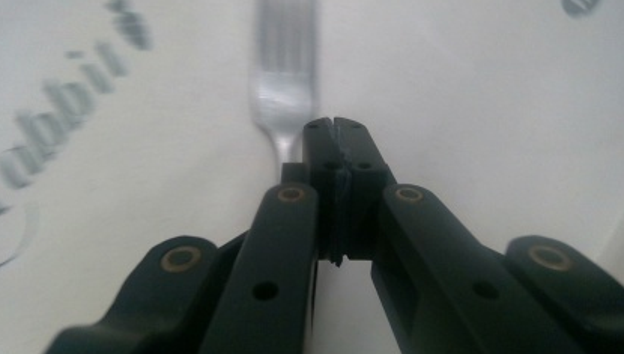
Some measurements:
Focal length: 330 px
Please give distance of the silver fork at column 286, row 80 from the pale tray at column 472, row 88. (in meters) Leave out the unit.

0.077

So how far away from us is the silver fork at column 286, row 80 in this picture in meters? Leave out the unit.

0.121

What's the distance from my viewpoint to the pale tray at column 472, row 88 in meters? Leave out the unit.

0.134

